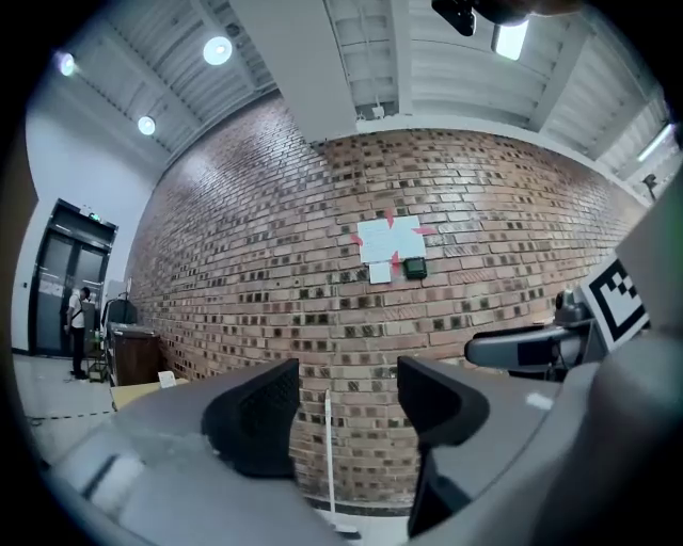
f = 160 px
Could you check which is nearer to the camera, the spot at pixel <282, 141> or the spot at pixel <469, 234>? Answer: the spot at pixel <469, 234>
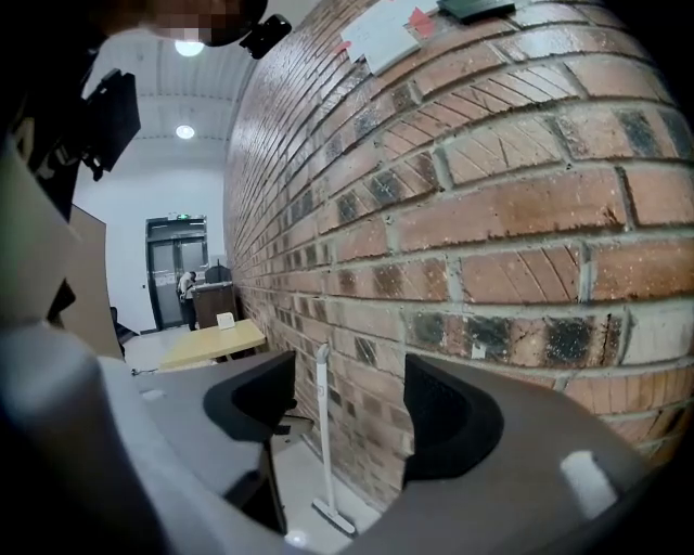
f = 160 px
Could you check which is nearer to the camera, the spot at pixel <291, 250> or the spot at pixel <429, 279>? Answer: the spot at pixel <429, 279>
